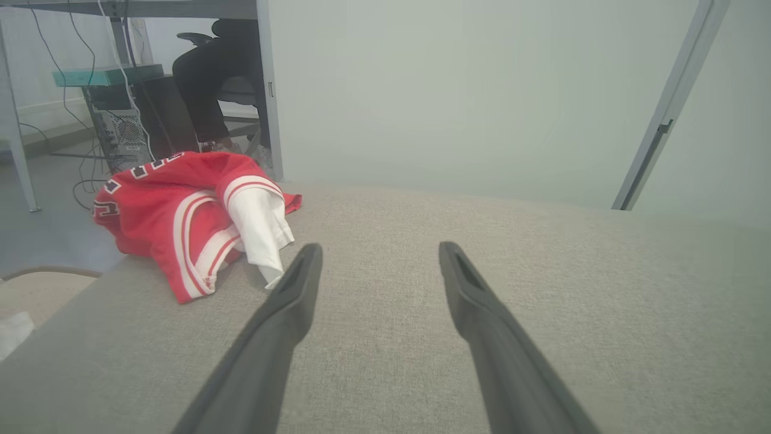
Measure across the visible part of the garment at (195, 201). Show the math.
Physical size ≈ 14.9 cm
Edge pixels: (188, 151), (210, 294)
Apparent size = √((210 − 188)² + (294 − 151)²) = 145 px
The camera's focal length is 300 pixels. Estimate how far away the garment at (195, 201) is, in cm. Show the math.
Depth = focal length × physical size ÷ apparent size = 300 × 14.9 ÷ 145 = 30.8 cm
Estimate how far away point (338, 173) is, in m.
0.879
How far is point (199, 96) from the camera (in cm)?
141.0
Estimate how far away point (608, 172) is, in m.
0.804
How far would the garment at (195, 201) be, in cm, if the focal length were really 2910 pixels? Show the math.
Depth = focal length × physical size ÷ apparent size = 2910 × 14.9 ÷ 145 = 299.0 cm
